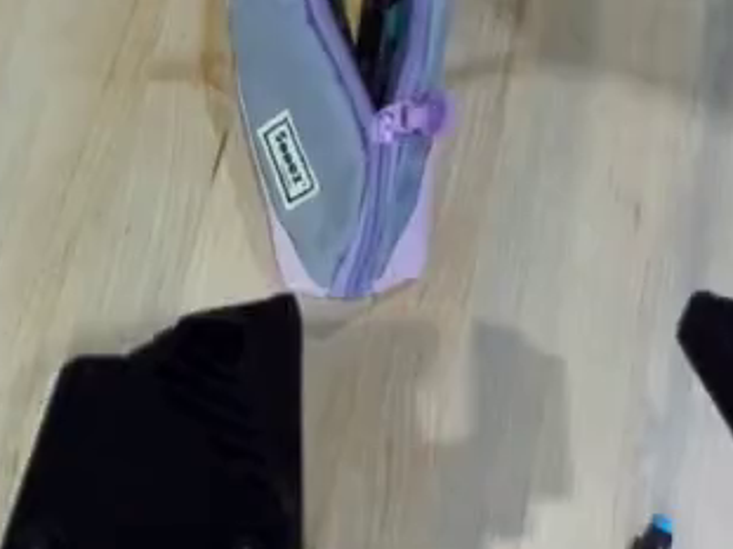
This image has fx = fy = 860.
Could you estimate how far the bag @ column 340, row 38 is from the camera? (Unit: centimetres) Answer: 34.4 centimetres.
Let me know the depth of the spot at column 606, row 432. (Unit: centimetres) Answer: 42.3 centimetres.
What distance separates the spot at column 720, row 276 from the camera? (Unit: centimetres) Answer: 44.1 centimetres.
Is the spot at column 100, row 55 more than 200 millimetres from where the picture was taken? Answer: Yep.
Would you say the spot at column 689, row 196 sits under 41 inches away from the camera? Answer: Yep.
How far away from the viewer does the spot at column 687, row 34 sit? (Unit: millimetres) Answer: 462 millimetres.
